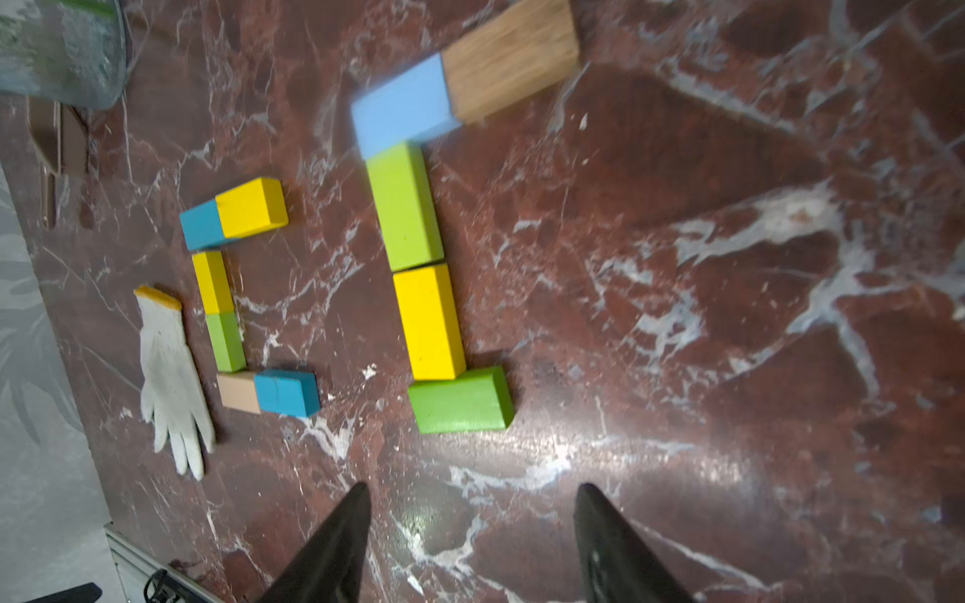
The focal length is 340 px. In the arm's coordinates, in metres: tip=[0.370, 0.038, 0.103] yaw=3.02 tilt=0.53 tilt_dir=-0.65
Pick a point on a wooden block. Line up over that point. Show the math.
Wooden block: pixel (517, 55)
Spot straight below the gripper: (556, 370)
Offset right in the picture ≈ -0.021 m
Offset up in the picture ≈ 0.136 m
Picture right, in the arm's axes = (cos(yaw), sin(yaw)) = (cos(3.02), sin(3.02)) = (-0.993, 0.121)
Picture up, in the arm's axes = (-sin(yaw), cos(yaw)) = (-0.121, -0.993)
Move = offset right × picture right + offset up × picture up = -0.021 × (-0.993, 0.121) + 0.136 × (-0.121, -0.993) = (0.004, -0.138) m
Target = tip + move = (0.370, 0.038) + (0.004, -0.138) = (0.374, -0.100) m
Length of the move = √(0.004² + (-0.138)²) = 0.138 m
Already lined up (within 0.02 m)? 0.138 ≥ 0.02, so no
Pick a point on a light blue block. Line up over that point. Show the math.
Light blue block: pixel (403, 111)
Spot straight below the gripper: (556, 370)
Offset right in the picture ≈ -0.082 m
Offset up in the picture ≈ 0.123 m
Picture right, in the arm's axes = (cos(yaw), sin(yaw)) = (cos(3.02), sin(3.02)) = (-0.993, 0.121)
Picture up, in the arm's axes = (-sin(yaw), cos(yaw)) = (-0.121, -0.993)
Move = offset right × picture right + offset up × picture up = -0.082 × (-0.993, 0.121) + 0.123 × (-0.121, -0.993) = (0.067, -0.132) m
Target = tip + move = (0.370, 0.038) + (0.067, -0.132) = (0.437, -0.094) m
Length of the move = √(0.067² + (-0.132)²) = 0.148 m
Already lined up (within 0.02 m)? 0.148 ≥ 0.02, so no
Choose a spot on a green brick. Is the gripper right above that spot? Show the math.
Green brick: pixel (467, 403)
Spot straight below the gripper: (556, 370)
Offset right in the picture ≈ -0.045 m
Offset up in the picture ≈ -0.022 m
Picture right, in the arm's axes = (cos(yaw), sin(yaw)) = (cos(3.02), sin(3.02)) = (-0.993, 0.121)
Picture up, in the arm's axes = (-sin(yaw), cos(yaw)) = (-0.121, -0.993)
Move = offset right × picture right + offset up × picture up = -0.045 × (-0.993, 0.121) + (-0.022) × (-0.121, -0.993) = (0.047, 0.016) m
Target = tip + move = (0.370, 0.038) + (0.047, 0.016) = (0.417, 0.054) m
Length of the move = √(0.047² + 0.016²) = 0.050 m
Lined up (within 0.02 m)? 0.050 ≥ 0.02, so no
